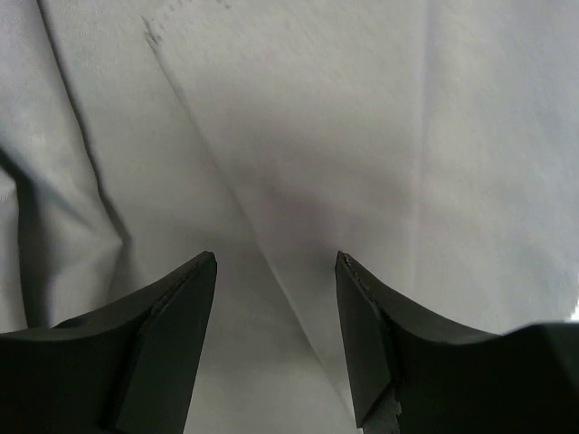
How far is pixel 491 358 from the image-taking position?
4.2cm

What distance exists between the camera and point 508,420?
0.039 m

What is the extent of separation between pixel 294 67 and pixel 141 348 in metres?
0.118

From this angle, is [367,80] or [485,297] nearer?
[367,80]

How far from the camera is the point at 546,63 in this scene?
14.9 centimetres

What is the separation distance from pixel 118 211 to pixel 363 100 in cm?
11.9

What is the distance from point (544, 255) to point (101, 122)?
0.220m

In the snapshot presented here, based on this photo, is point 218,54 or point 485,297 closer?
point 218,54

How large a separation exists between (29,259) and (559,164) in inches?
9.50

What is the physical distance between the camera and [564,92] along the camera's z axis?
0.153 meters

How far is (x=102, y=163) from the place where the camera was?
0.501 ft

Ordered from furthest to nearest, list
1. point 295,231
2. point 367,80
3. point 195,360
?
1. point 295,231
2. point 367,80
3. point 195,360

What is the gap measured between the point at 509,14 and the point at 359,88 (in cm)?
6.7

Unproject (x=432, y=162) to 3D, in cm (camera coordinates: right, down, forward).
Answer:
(6.5, -2.7, 16.1)

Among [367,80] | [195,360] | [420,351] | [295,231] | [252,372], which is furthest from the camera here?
[252,372]

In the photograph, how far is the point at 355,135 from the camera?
0.154 m

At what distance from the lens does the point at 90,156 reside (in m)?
0.151

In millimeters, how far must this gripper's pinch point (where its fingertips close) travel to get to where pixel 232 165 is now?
46

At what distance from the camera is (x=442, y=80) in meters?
0.149

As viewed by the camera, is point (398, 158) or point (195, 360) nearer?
point (195, 360)

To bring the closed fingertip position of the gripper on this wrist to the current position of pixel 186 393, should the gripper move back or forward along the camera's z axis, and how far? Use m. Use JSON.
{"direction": "back", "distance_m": 0.038}

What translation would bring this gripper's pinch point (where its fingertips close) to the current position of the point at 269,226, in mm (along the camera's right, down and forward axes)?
(-3, -15, 17)

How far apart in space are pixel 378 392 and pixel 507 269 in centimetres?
13.8

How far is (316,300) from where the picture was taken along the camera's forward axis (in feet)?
0.596

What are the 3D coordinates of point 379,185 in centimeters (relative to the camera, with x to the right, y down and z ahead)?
(4.1, -1.7, 16.3)

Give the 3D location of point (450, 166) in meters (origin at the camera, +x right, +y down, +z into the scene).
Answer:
(0.074, -0.026, 0.162)

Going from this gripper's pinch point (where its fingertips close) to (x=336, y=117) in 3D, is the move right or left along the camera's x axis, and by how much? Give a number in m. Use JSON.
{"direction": "right", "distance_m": 0.026}
